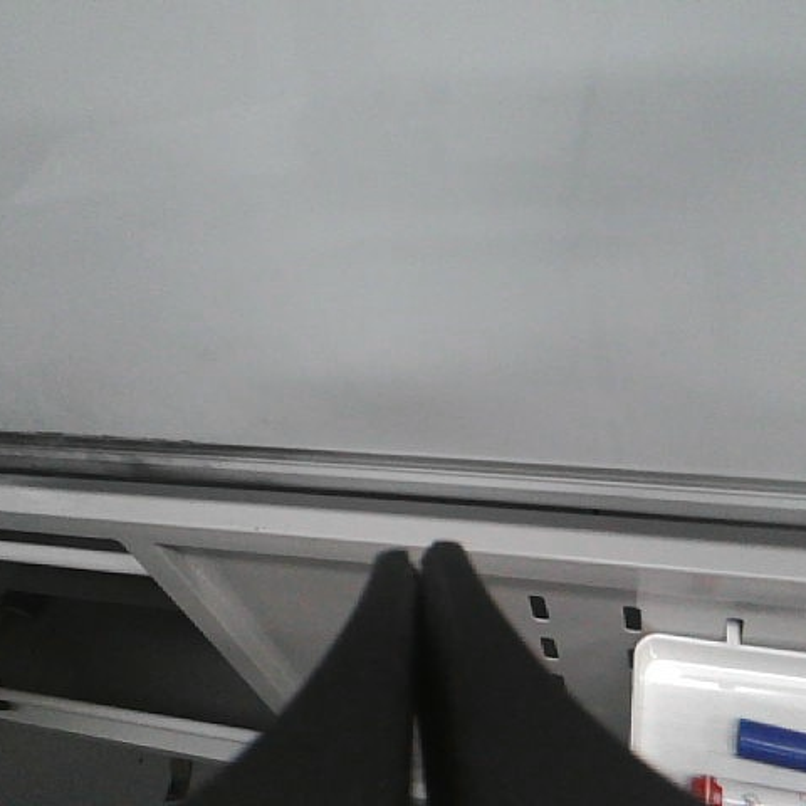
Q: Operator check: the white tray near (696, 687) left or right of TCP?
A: The white tray? right.
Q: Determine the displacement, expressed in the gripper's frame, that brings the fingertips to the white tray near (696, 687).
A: It's 4.6 inches right, 6.7 inches down and 7.1 inches forward.
